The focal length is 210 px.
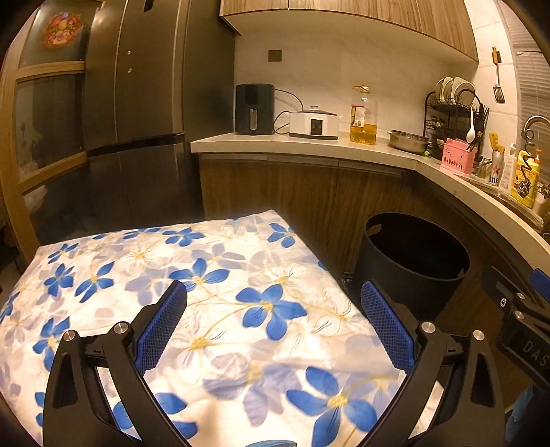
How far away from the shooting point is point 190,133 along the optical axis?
2.724ft

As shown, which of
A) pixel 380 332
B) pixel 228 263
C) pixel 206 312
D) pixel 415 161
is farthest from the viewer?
pixel 415 161

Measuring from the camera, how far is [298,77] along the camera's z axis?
1101mm

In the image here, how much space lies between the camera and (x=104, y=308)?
0.232 metres

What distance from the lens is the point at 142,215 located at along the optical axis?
3.035ft

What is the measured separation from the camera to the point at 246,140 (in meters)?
0.817

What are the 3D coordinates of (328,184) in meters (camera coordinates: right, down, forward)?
(0.226, -0.170, 0.852)

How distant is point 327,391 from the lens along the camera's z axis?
173 millimetres

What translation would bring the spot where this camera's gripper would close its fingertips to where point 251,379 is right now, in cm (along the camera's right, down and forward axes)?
(-2.3, 13.2, 5.6)

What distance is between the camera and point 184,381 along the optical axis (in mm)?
171

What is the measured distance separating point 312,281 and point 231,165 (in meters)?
0.688

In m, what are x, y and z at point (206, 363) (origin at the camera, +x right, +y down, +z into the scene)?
(-0.077, 0.158, 0.196)

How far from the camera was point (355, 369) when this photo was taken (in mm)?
193

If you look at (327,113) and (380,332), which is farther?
(327,113)

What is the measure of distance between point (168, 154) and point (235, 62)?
2.886 ft

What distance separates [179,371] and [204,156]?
86.7cm

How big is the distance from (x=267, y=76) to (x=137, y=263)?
1312mm

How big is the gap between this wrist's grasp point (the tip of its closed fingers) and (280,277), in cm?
22.7

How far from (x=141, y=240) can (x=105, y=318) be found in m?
0.224

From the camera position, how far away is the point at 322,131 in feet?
3.151

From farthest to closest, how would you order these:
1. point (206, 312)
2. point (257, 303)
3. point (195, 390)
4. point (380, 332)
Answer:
point (257, 303) > point (206, 312) > point (195, 390) > point (380, 332)

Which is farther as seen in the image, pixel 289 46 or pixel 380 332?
pixel 289 46

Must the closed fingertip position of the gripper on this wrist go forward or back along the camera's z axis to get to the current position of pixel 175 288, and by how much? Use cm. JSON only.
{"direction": "back", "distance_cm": 3.3}

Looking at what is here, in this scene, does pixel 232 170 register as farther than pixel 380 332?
Yes

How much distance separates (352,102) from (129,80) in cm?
113.6

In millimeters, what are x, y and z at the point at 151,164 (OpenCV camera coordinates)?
(-531, -263, 787)

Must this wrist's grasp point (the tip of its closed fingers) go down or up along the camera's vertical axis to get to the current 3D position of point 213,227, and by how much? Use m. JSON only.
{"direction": "up", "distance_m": 0.030}
